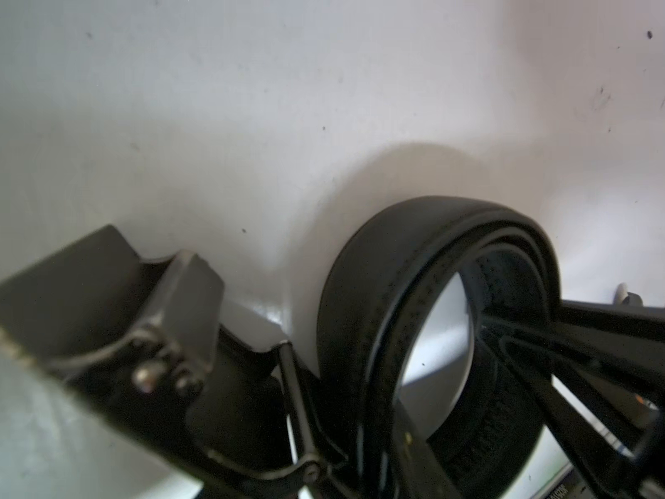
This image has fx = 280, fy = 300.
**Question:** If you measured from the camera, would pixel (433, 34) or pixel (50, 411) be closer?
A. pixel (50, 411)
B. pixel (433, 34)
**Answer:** A

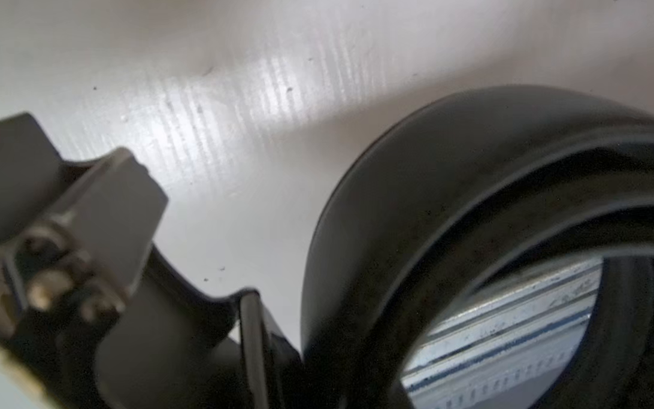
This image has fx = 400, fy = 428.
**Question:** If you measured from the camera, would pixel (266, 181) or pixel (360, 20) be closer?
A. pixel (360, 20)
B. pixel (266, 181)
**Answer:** A

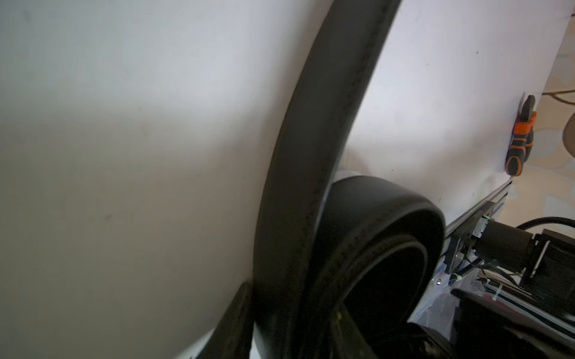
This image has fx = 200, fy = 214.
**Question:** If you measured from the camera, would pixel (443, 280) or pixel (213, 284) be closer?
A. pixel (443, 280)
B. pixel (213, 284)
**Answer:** B

